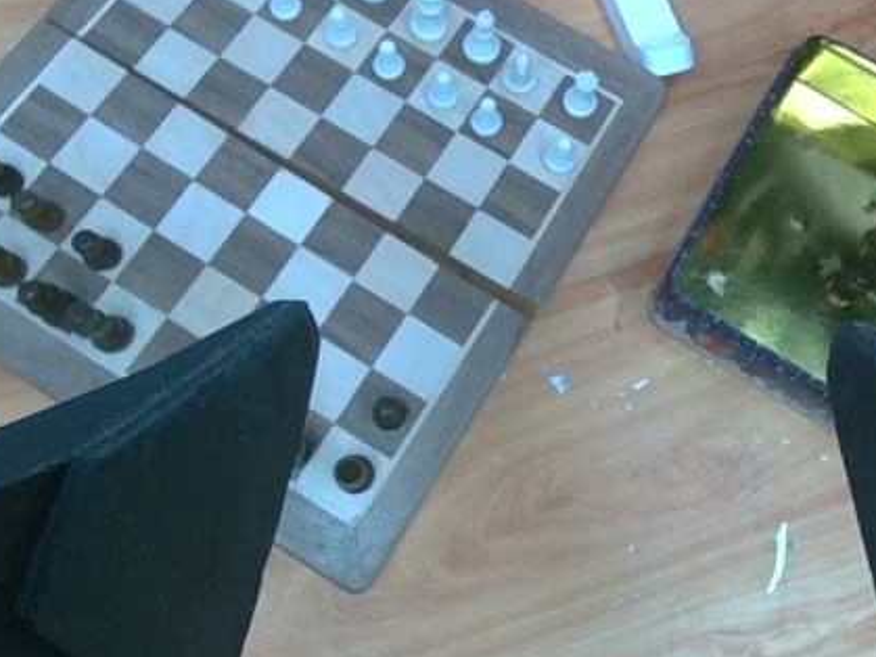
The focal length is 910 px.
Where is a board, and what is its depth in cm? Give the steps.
Pixel: (214, 137)
Endpoints: (31, 31), (516, 343)
Apparent span = √((516 - 31)² + (343 - 31)²) = 577 px
Actual span ≈ 28.8 cm
Depth = focal length · actual span / apparent span = 910 · 28.8 / 577 = 45.4 cm
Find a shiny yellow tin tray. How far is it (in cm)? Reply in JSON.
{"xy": [812, 252], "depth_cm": 48.6}
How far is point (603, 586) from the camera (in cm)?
42.5
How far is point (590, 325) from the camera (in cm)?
46.4
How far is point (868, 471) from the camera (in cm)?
12.7
